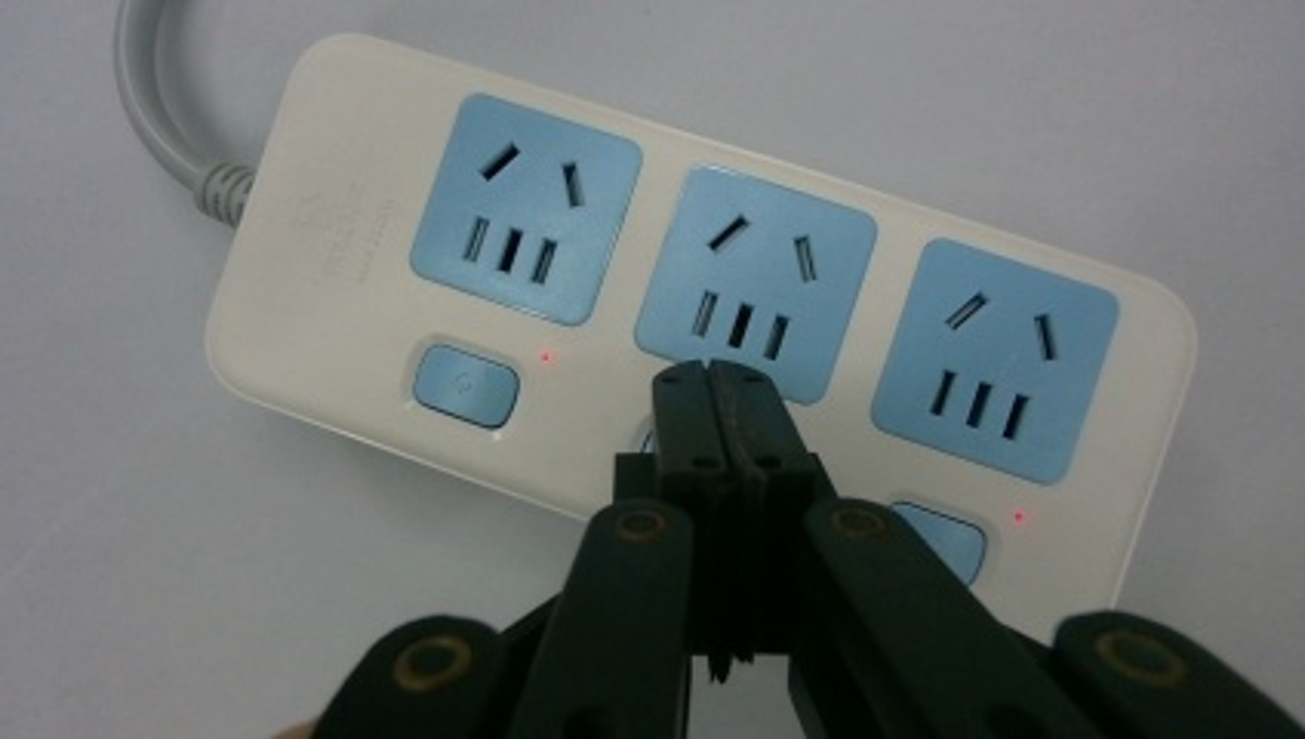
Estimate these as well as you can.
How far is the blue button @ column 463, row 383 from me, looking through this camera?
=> 11.7 centimeters.
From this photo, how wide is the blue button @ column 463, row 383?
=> 1.1 centimeters.
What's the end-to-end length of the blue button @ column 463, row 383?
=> 1.9 centimeters.
